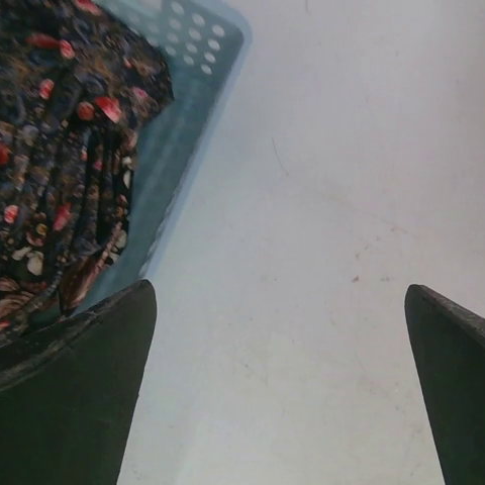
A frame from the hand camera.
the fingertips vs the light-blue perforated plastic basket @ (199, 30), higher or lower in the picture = lower
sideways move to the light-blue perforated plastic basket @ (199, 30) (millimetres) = left by 55
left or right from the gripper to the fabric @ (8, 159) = left
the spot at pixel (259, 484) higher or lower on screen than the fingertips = lower
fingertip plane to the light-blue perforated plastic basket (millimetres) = 224
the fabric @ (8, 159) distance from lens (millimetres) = 278
